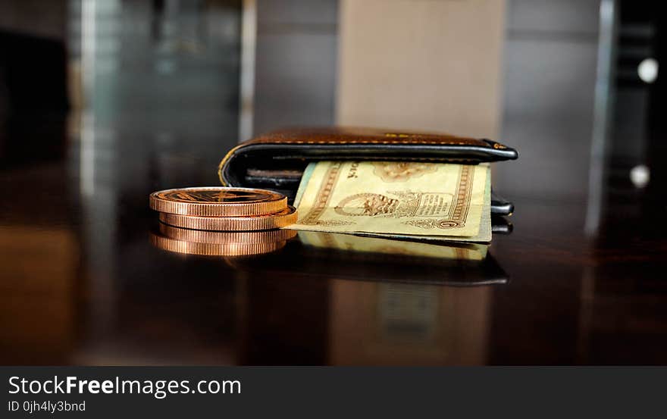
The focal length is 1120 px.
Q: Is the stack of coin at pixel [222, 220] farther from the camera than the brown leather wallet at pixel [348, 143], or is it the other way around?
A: The brown leather wallet
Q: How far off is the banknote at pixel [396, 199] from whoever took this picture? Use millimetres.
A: 336 millimetres
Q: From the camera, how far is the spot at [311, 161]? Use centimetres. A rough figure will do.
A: 36 centimetres
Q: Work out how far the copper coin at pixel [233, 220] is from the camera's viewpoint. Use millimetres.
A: 299 millimetres
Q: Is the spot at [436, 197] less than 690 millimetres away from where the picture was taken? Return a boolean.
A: True
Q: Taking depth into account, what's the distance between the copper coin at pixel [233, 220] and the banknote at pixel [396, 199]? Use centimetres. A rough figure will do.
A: 6 centimetres
